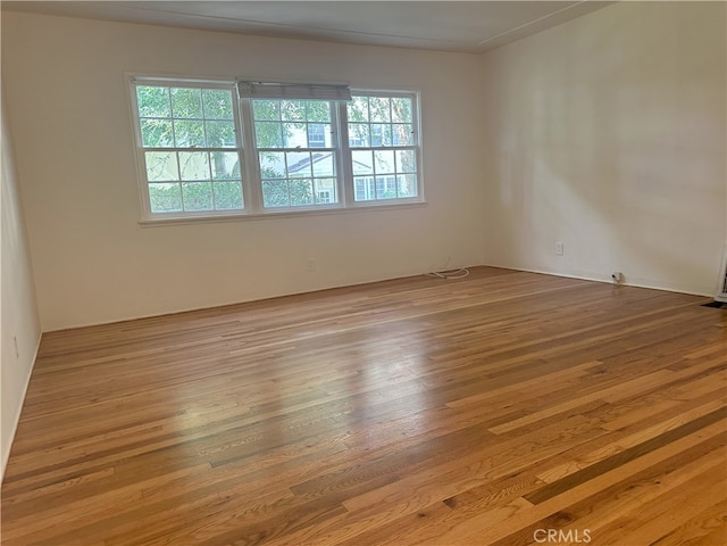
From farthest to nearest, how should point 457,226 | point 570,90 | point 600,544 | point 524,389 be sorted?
point 457,226
point 570,90
point 524,389
point 600,544

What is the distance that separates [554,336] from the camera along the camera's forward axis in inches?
134

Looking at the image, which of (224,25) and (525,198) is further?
(525,198)

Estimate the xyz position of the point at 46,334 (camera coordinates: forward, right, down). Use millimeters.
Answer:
(4176, -2632, 513)

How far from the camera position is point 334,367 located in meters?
3.03

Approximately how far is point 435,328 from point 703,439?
1994 millimetres

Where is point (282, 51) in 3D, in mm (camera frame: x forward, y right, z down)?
(5004, -807, -2195)

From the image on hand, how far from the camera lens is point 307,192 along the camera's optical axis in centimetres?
534

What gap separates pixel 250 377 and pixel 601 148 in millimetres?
4027

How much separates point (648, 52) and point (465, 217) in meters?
2.58

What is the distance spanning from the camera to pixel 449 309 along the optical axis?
4320 mm

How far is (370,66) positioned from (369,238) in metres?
1.86

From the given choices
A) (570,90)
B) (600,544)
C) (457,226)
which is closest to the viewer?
(600,544)

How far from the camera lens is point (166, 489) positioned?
183cm

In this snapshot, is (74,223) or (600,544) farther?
(74,223)

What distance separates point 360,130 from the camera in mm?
5578

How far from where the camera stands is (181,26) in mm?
4500

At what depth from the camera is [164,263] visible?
185 inches

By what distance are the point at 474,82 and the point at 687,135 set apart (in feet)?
8.61

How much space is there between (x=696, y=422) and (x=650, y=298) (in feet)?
8.02

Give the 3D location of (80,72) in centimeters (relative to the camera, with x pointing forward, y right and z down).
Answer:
(423, -238, -168)

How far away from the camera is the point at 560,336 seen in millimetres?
3400

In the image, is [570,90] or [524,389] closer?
[524,389]
